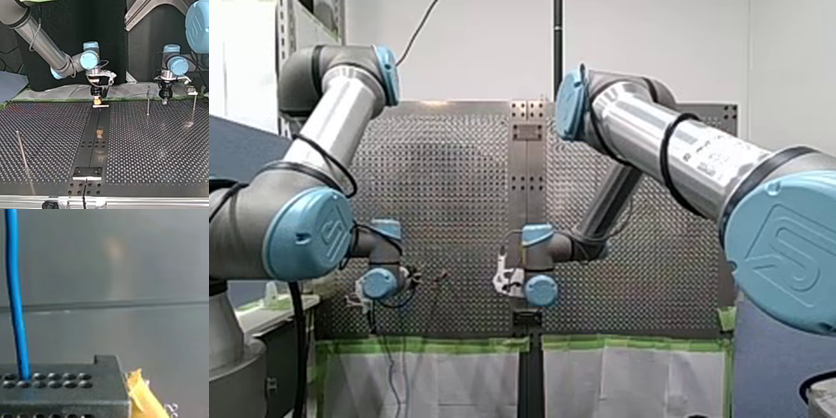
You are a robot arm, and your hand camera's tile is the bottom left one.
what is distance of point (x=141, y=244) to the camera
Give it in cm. Looks like 21.5 cm.
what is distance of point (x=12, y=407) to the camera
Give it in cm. Looks like 11.1 cm.
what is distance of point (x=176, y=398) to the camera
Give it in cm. Looks like 24.1 cm.
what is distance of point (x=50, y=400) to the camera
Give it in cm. Looks like 11.3 cm.
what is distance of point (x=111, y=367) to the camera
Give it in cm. Looks like 12.7 cm.
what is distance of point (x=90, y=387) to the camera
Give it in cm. Looks like 12.0 cm.
